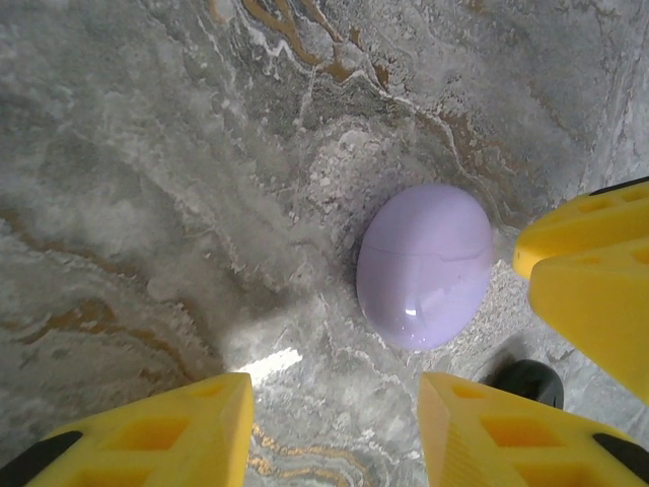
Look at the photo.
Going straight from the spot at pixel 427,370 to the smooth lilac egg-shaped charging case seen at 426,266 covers 6.3 cm.
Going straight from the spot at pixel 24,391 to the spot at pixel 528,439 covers 9.0 cm.
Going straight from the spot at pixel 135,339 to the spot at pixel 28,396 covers 1.9 cm.
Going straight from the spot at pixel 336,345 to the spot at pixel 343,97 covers 6.9 cm.
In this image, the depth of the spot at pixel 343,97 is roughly 10.2 cm.
